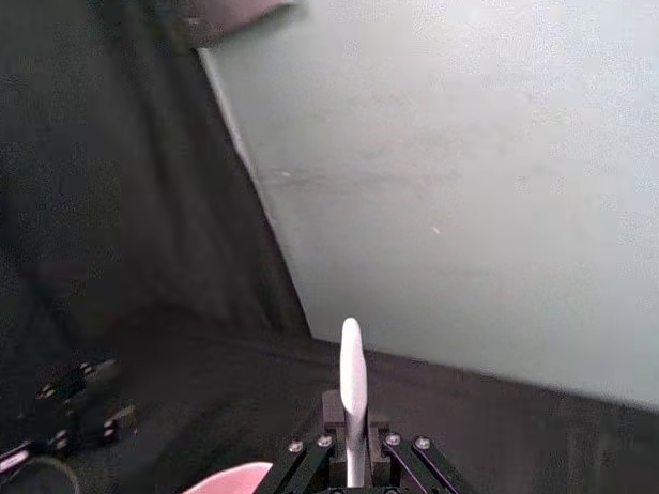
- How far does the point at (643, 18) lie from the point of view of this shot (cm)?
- approximately 49.9 centimetres
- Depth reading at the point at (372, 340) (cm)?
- approximately 104.1 centimetres
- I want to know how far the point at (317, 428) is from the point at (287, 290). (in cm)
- approximately 60.3 centimetres
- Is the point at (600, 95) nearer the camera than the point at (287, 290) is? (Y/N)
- Y
